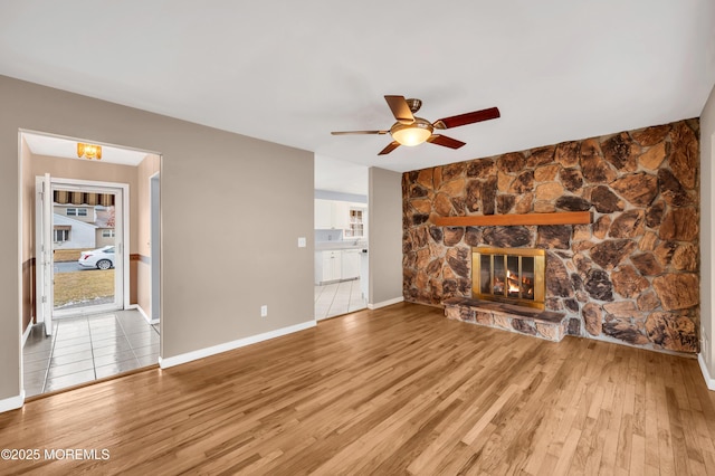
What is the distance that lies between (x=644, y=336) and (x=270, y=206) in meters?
4.52

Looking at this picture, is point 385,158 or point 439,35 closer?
point 439,35

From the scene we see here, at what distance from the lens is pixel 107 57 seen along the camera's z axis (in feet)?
6.66

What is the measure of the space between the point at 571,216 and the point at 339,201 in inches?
220

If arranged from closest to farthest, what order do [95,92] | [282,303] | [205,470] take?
[205,470] → [95,92] → [282,303]

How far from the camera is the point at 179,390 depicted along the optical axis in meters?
2.55

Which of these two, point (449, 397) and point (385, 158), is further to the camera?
point (385, 158)

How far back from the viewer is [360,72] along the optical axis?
86.0 inches

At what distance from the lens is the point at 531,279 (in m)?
4.20

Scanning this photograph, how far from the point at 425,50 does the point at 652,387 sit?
3.24 metres

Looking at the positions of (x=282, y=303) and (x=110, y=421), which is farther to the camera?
(x=282, y=303)

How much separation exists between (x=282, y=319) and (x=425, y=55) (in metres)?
3.28

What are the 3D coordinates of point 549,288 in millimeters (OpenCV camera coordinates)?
(2516, 668, 4016)

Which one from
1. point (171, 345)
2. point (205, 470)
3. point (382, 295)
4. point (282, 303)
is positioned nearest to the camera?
point (205, 470)

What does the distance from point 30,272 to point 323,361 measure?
4.18 meters

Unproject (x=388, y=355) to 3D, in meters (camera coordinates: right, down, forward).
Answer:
(0.32, 1.24, 3.23)

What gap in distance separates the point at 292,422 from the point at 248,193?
2495 mm

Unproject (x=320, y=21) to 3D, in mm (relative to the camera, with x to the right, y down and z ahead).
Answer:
(-206, -1190, 1683)

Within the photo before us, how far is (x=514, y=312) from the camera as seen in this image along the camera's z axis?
13.1 feet

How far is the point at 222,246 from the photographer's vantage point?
3416 millimetres

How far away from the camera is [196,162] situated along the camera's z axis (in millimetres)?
3205

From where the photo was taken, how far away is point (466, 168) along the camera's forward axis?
4.79 m

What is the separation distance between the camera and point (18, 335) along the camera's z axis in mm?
2322
